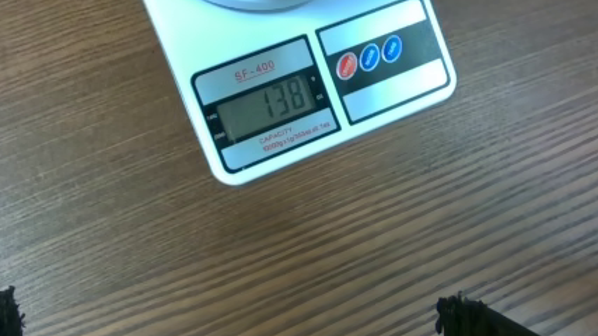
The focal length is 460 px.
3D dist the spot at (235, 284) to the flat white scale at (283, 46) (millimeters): 131
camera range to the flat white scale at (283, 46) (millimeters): 242
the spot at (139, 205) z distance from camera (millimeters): 236
